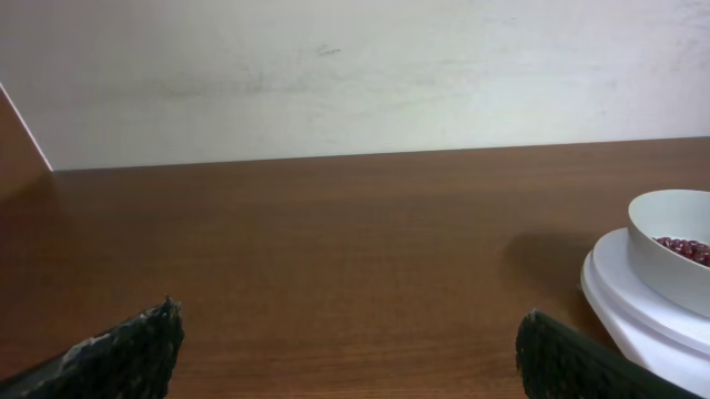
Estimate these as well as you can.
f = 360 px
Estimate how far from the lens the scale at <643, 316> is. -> roughly 25.6 cm
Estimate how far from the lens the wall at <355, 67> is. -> roughly 55.8 cm
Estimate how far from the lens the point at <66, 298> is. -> roughly 35.5 cm
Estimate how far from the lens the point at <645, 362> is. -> roughly 24.0 cm
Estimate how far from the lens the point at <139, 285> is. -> roughly 36.7 cm
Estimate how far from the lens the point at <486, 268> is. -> roughly 36.0 cm
